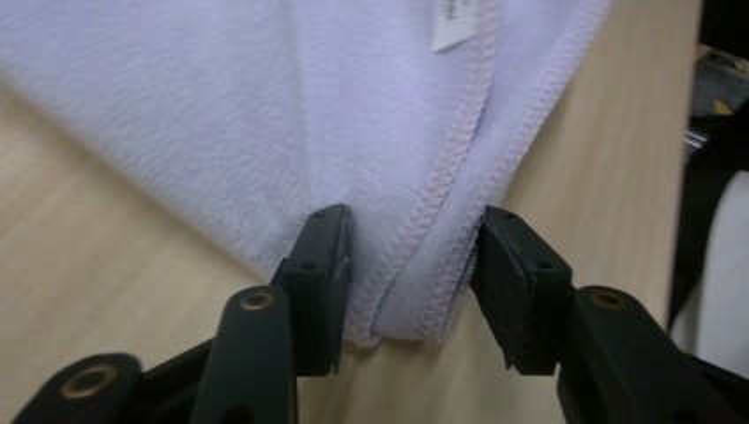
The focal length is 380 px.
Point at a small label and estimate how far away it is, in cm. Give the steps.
Position in the image: (454, 23)
Endpoints: (433, 25), (476, 25)
Span in pixels = 476 - 433 = 43 px
Physical span ~ 1.5 cm
Depth = focal length * physical span / span in pixels = 380 * 1.5 / 43 = 13.3 cm
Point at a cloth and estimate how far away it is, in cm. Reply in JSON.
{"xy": [267, 124], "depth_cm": 10.6}
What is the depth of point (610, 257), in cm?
13.4
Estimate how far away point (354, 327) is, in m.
0.093
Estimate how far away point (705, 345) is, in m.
0.173
